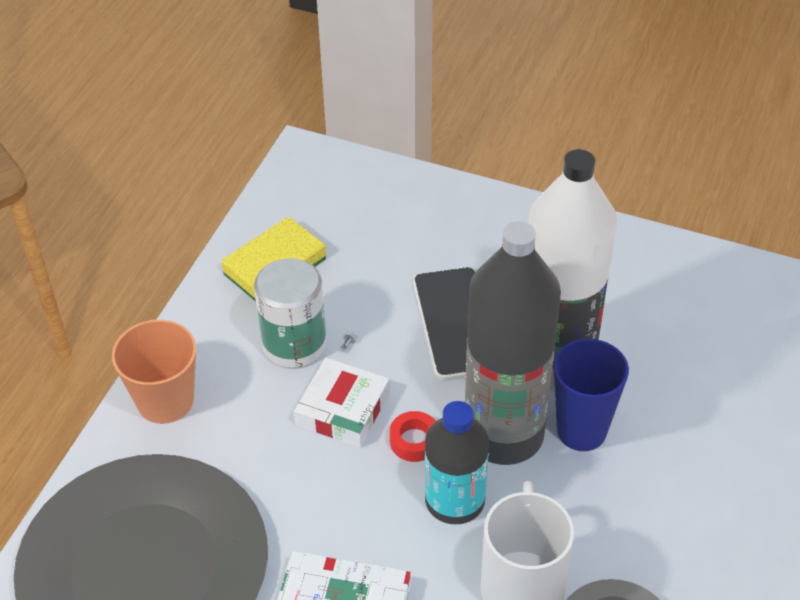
Operator: please estimate depth for the mug at x=526, y=542
Tell me briefly.
Robot: It's about 1.38 meters away.
Operator: Using depth, how far is the can at x=291, y=312 from the cup at x=157, y=362? Tell me briefly.
Robot: Around 0.17 meters.
Operator: Now find how far the point at x=249, y=469 is from the mug at x=526, y=542. Tell me briefly.
Robot: Looks like 0.31 meters.
